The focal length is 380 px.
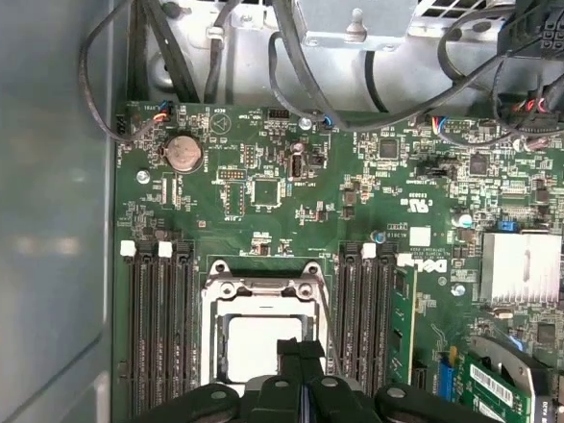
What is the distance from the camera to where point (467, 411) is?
9.8 cm

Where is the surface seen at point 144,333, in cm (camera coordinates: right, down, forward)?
(-8.3, 7.3, 22.8)

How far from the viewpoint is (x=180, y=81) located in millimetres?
233

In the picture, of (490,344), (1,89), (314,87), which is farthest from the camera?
(490,344)

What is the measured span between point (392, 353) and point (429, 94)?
167 mm

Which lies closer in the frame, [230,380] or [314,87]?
[314,87]

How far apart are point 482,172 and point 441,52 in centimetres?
7.9

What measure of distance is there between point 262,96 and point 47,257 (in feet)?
0.50

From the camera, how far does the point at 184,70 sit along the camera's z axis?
0.766 ft

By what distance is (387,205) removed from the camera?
237 mm

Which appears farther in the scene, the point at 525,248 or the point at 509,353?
the point at 525,248

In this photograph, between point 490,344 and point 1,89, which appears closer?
point 1,89

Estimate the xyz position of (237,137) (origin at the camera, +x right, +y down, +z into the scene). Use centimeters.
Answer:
(-2.7, -4.4, 22.9)

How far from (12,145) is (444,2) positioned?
0.766 feet

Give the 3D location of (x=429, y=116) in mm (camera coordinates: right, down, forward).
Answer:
(86, -55, 220)

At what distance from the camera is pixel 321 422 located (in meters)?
0.10

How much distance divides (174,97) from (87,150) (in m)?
0.07

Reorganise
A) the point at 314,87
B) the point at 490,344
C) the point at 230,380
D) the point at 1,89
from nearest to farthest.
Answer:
the point at 1,89 < the point at 314,87 < the point at 490,344 < the point at 230,380

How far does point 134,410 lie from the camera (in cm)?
23.0

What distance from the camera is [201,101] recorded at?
243 millimetres

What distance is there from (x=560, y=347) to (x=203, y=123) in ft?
0.89

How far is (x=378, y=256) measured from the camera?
227mm

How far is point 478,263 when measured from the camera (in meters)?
0.24
